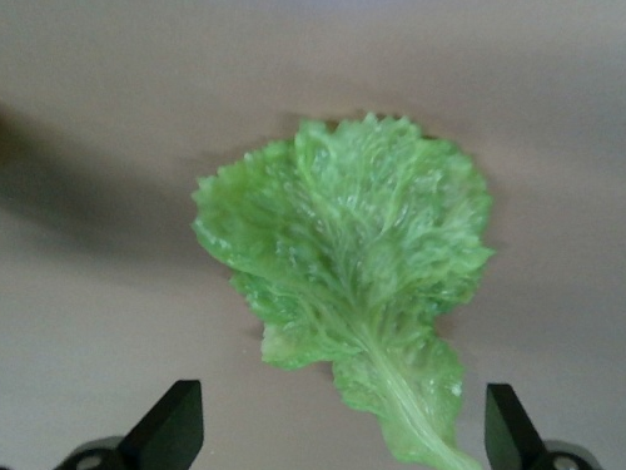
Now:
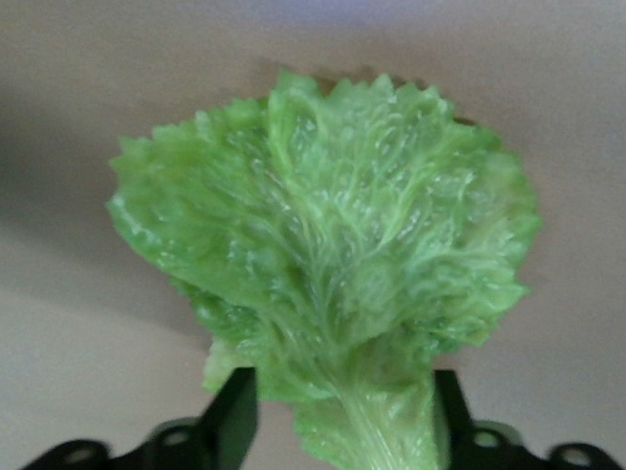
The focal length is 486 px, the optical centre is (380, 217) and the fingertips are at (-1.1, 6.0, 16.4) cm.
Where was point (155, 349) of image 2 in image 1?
[219, 341]
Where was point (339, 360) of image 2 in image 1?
[363, 321]
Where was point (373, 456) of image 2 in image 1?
[398, 392]
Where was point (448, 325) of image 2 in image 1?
[442, 289]
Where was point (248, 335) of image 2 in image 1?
[291, 318]
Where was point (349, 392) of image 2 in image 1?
[374, 345]
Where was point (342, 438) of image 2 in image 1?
[373, 386]
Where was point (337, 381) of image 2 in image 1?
[364, 338]
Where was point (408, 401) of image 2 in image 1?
[419, 352]
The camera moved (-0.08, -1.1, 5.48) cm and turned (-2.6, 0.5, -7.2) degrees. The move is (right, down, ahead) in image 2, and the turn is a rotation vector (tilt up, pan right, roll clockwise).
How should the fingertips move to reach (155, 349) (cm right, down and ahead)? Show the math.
Same point in image 1: (219, 341)
Lens distortion: small
Without the rotation = (219, 341) rotated by (2.6, -0.5, 7.2) degrees = (203, 297)
Shift in y = 297 - 349 = -52 px
Pixels from centre = 297 - 217 = 80 px
Depth = (focal length · move down - pixels from centre · move ahead) / shift = (486 · (-1.1) - 80 · 5.48) / (-52) = (-534.6 - 438.4) / (-52) = -973 / (-52) = 18.7 cm
Right of the camera = (x - centre x) · depth / focal length = (155 - 380) · 18.7 / 486 = -8.7 cm
Down from the camera = (y - centre y) · depth / focal length = (349 - 217) · 18.7 / 486 = 5.1 cm
From the fingertips = (right, down, depth) - fingertips = (-8.7, 5.1, 18.7) - (-1.1, 6.0, 16.4) = (-7.6, -0.9, 2.3) cm
Between the fingers? no
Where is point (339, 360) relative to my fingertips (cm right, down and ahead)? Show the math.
Same point in image 1: (363, 321)
Lens distortion: small
Without the rotation = (363, 321) rotated by (2.6, -0.5, 7.2) degrees = (348, 295)
Shift in y = 295 - 360 = -65 px
Pixels from centre = 295 - 217 = 78 px
Depth = (focal length · move down - pixels from centre · move ahead) / shift = (486 · (-1.1) - 78 · 5.48) / (-65) = (-534.6 - 427.44) / (-65) = -962.04 / (-65) = 14.8 cm
Right of the camera = (x - centre x) · depth / focal length = (339 - 380) · 14.8 / 486 = -1.2 cm
Down from the camera = (y - centre y) · depth / focal length = (360 - 217) · 14.8 / 486 = 4.4 cm
From the fingertips = (right, down, depth) - fingertips = (-1.2, 4.4, 14.8) - (-1.1, 6.0, 16.4) = (-0.1, -1.6, -1.6) cm
Between the fingers? maybe
